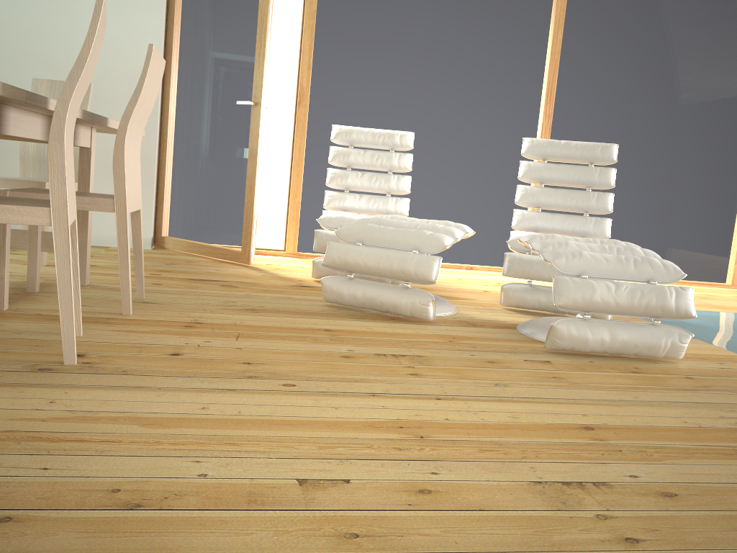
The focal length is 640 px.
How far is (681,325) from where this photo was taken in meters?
3.38

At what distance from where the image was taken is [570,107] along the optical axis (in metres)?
4.97

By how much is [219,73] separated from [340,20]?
1.04 metres

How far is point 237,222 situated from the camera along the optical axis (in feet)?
13.3

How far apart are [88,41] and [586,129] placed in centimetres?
416

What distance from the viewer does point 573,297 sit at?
94.5 inches

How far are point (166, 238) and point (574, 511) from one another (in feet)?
12.3

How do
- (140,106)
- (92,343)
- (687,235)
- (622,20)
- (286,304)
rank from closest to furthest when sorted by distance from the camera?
(92,343) < (140,106) < (286,304) < (622,20) < (687,235)

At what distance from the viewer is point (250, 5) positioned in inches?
154

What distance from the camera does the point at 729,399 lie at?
206cm

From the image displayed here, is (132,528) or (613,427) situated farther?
(613,427)

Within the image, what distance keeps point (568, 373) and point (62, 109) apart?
1.77 meters

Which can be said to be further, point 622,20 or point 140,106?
point 622,20

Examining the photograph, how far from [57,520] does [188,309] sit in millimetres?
1655

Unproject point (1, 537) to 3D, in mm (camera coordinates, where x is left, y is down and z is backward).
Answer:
(554, 422, -962)

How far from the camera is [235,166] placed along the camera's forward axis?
405cm

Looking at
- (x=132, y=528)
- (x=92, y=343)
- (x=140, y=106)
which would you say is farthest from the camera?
(x=140, y=106)

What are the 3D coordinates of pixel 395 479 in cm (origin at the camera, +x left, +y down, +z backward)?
(-5, 44, -127)

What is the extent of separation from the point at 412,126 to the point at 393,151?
1.67 ft

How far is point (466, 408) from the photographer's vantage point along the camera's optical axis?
5.70ft

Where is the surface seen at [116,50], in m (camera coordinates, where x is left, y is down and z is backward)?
(1.66, -1.36, -4.20)

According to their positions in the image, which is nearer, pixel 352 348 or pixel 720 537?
pixel 720 537

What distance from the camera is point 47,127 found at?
2336mm
